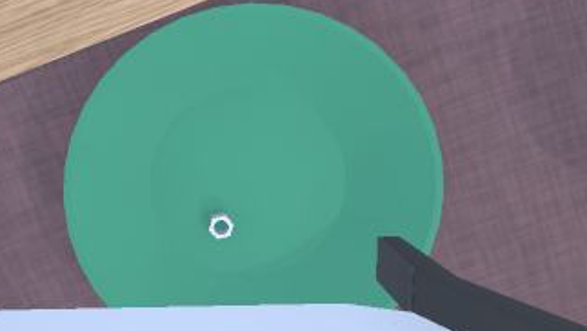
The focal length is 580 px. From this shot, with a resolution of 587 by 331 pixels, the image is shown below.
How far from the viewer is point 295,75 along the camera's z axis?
248mm

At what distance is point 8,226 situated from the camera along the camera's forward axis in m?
0.25

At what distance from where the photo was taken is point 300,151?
10.25 inches

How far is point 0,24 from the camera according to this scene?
0.88 meters

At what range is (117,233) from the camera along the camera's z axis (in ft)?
0.80

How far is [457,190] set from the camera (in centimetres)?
28.1

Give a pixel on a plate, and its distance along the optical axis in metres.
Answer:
(253, 155), 0.257 metres

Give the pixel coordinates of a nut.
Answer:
(220, 233)

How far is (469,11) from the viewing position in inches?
10.36

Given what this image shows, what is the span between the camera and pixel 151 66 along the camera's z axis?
0.23 metres
